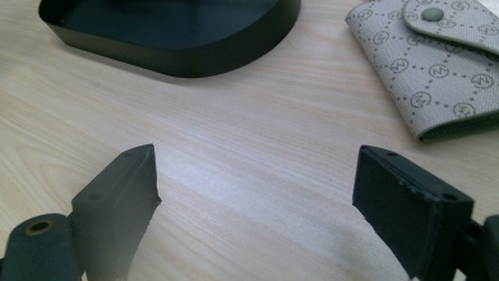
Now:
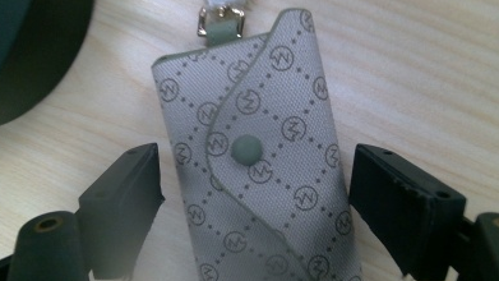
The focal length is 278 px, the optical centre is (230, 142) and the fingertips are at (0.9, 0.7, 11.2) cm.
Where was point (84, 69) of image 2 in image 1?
[292, 38]
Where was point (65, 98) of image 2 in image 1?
[282, 52]
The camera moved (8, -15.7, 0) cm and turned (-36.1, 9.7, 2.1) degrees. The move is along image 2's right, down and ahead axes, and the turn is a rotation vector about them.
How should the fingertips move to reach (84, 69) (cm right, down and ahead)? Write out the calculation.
Match in image 1: (292, 38)
Lens distortion: small
With the camera's turn undone = (292, 38) rotated by (36.1, -9.7, -2.1) degrees = (256, -272)
Disparity in y = -272 - 69 = -341 px
Pixels from centre = -272 - 142 = -414 px
Depth = (focal length * move down - pixels from centre * move ahead) / disparity = (278 * (-15.7) - (-414) * 0) / (-341) = (-4364.6 - 0) / (-341) = -4364.6 / (-341) = 12.8 cm
Right of the camera = (x - centre x) * depth / focal length = (84 - 230) * 12.8 / 278 = -6.7 cm
Down from the camera = (y - centre y) * depth / focal length = (69 - 142) * 12.8 / 278 = -3.4 cm
From the fingertips = (right, down, depth) - fingertips = (-6.7, -3.4, 12.8) - (0.9, 0.7, 11.2) = (-7.6, -4.1, 1.6) cm
Between the fingers? no
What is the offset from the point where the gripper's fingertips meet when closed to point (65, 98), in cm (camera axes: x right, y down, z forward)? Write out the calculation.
Match in image 1: (282, 52)
Lens distortion: small
With the camera's turn undone = (282, 52) rotated by (36.1, -9.7, -2.1) degrees = (239, -237)
Disparity in y = -237 - 98 = -335 px
Pixels from centre = -237 - 142 = -379 px
Depth = (focal length * move down - pixels from centre * move ahead) / disparity = (278 * (-15.7) - (-379) * 0) / (-335) = (-4364.6 - 0) / (-335) = -4364.6 / (-335) = 13.0 cm
Right of the camera = (x - centre x) * depth / focal length = (65 - 230) * 13.0 / 278 = -7.7 cm
Down from the camera = (y - centre y) * depth / focal length = (98 - 142) * 13.0 / 278 = -2.1 cm
From the fingertips = (right, down, depth) - fingertips = (-7.7, -2.1, 13.0) - (0.9, 0.7, 11.2) = (-8.6, -2.8, 1.8) cm
Between the fingers? no
